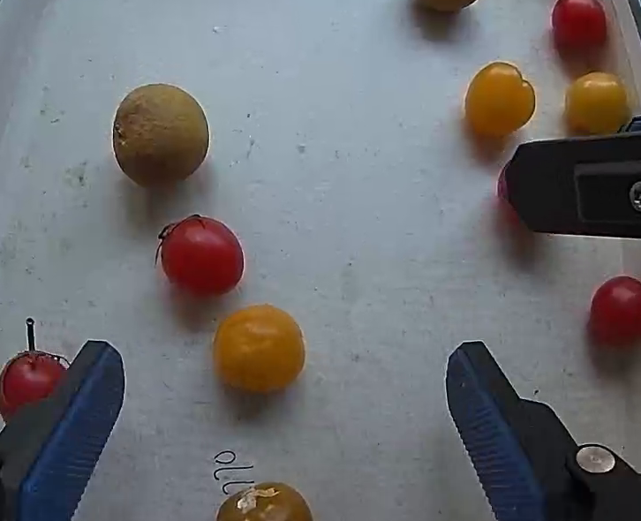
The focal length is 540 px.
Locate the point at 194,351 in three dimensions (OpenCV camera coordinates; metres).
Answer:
(-0.033, 0.024, 0.140)

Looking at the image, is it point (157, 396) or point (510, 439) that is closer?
point (510, 439)

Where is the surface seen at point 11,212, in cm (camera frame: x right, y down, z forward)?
(-9.2, -1.3, 14.4)

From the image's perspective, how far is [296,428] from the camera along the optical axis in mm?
138

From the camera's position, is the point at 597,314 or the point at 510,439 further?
the point at 597,314

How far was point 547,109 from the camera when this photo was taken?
0.556 ft

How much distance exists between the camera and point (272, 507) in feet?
0.384

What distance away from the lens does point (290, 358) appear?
0.129m

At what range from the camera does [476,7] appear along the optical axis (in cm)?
17.7

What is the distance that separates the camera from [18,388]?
12.1cm

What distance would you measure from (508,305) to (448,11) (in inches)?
3.89

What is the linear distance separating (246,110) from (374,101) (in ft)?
0.130

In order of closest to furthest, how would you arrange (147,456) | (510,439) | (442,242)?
(510,439) → (147,456) → (442,242)

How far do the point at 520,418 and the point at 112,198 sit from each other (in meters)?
0.121

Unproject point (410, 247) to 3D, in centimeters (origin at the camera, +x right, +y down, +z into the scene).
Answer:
(2.6, -0.3, 15.3)

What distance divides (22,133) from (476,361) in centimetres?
14.6

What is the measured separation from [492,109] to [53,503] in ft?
0.482

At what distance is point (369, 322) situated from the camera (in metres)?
0.147

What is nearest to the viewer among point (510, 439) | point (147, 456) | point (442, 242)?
point (510, 439)

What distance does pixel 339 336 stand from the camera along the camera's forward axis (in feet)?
0.475

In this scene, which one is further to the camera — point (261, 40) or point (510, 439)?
point (261, 40)

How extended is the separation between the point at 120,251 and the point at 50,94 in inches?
2.36

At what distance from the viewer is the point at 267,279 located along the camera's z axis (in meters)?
0.147
